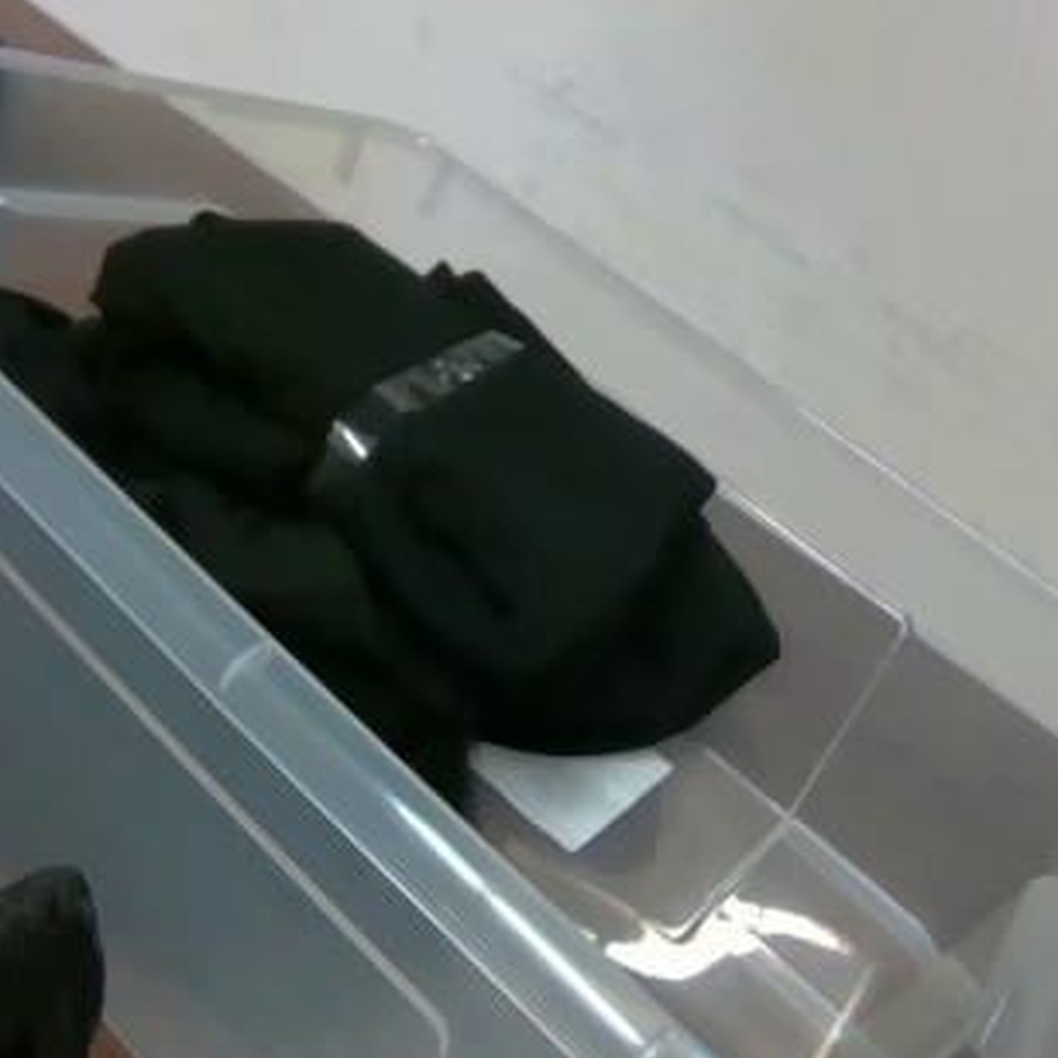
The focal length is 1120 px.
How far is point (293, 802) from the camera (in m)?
0.170
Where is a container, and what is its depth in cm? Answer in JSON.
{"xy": [805, 956], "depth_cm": 36.7}
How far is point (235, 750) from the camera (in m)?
0.175
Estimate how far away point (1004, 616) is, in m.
0.372
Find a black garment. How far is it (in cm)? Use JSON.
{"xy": [499, 585], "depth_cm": 30.7}
